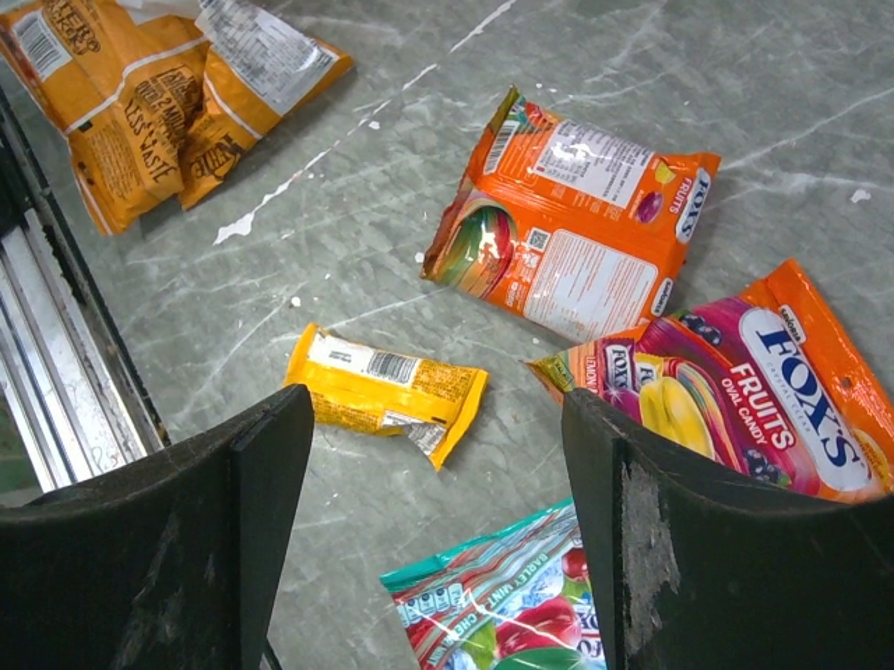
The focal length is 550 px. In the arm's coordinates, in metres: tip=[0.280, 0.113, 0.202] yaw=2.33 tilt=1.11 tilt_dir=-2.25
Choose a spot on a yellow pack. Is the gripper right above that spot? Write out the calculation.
Yellow pack: at (368, 390)
Spot straight below the gripper: (531, 425)
Offset right in the image ≈ -0.098 m
Offset up in the image ≈ 0.020 m
Image right, in the arm's axes = (cos(yaw), sin(yaw)) = (cos(2.33), sin(2.33)) = (-0.688, 0.725)
Image up, in the arm's axes = (-sin(yaw), cos(yaw)) = (-0.725, -0.688)
Move = offset right · image right + offset up · image up = -0.098 · (-0.688, 0.725) + 0.020 · (-0.725, -0.688) = (0.053, -0.085) m
Target = tip + move = (0.280, 0.113) + (0.053, -0.085) = (0.333, 0.028) m
Length of the move = √(0.053² + (-0.085)²) = 0.100 m
Lined up (within 0.02 m)? 0.100 ≥ 0.02, so no
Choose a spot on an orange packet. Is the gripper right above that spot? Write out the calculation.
Orange packet: at (756, 380)
Spot straight below the gripper: (531, 425)
Offset right in the image ≈ 0.119 m
Offset up in the image ≈ 0.019 m
Image right, in the arm's axes = (cos(yaw), sin(yaw)) = (cos(2.33), sin(2.33)) = (-0.688, 0.725)
Image up, in the arm's axes = (-sin(yaw), cos(yaw)) = (-0.725, -0.688)
Move = offset right · image right + offset up · image up = 0.119 · (-0.688, 0.725) + 0.019 · (-0.725, -0.688) = (-0.096, 0.073) m
Target = tip + move = (0.280, 0.113) + (-0.096, 0.073) = (0.184, 0.186) m
Length of the move = √((-0.096)² + 0.073²) = 0.121 m
Lined up (within 0.02 m)? 0.121 ≥ 0.02, so no
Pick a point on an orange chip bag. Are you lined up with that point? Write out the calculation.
Orange chip bag: at (566, 229)
Spot straight below the gripper: (531, 425)
Offset right in the image ≈ 0.027 m
Offset up in the image ≈ 0.110 m
Image right, in the arm's axes = (cos(yaw), sin(yaw)) = (cos(2.33), sin(2.33)) = (-0.688, 0.725)
Image up, in the arm's axes = (-sin(yaw), cos(yaw)) = (-0.725, -0.688)
Move = offset right · image right + offset up · image up = 0.027 · (-0.688, 0.725) + 0.110 · (-0.725, -0.688) = (-0.098, -0.056) m
Target = tip + move = (0.280, 0.113) + (-0.098, -0.056) = (0.182, 0.057) m
Length of the move = √((-0.098)² + (-0.056)²) = 0.113 m
Lined up (within 0.02 m)? 0.113 ≥ 0.02, so no
